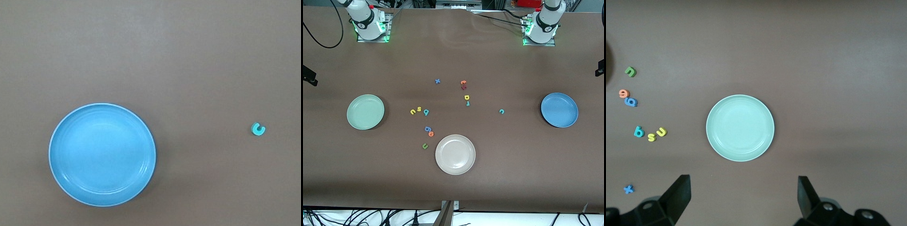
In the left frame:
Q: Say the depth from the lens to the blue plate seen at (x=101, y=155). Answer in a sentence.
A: From the lens, the blue plate seen at (x=101, y=155) is about 59.8 centimetres away.
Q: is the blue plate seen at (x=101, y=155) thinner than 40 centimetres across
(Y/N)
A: Y.
